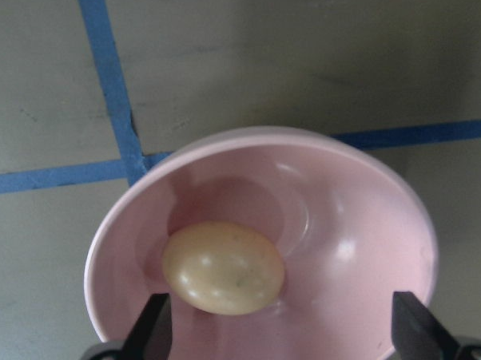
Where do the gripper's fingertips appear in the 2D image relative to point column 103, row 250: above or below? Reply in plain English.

The gripper's fingertips appear below point column 103, row 250 in the 2D image.

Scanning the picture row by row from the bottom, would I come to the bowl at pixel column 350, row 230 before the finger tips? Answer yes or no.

No.

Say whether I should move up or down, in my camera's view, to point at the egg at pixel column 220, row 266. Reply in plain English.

For the jaws to point directly at the egg at pixel column 220, row 266, the camera frame direction is up.

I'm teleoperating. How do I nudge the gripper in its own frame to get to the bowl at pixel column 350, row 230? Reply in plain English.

The three-part move needed to put the fingertips on the bowl at pixel column 350, row 230 is 36 millimetres right, 26 millimetres up and 21 millimetres forward.

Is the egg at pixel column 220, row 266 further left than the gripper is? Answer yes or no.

yes

